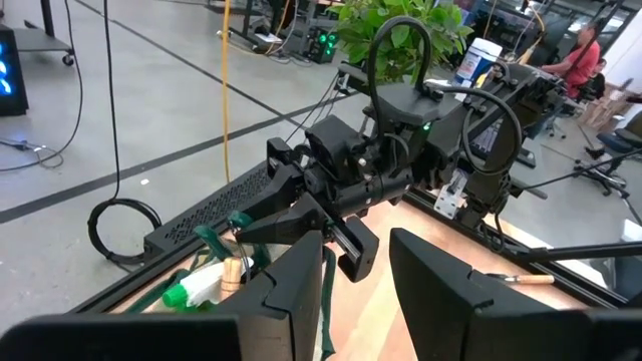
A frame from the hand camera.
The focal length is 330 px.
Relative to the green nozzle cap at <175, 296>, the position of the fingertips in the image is higher.
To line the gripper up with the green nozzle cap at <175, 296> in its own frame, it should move 12.9 cm to the left and 11.8 cm down.
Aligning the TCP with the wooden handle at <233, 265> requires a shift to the left.
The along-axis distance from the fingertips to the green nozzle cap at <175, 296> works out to 11.5 cm.
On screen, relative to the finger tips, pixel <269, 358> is lower.
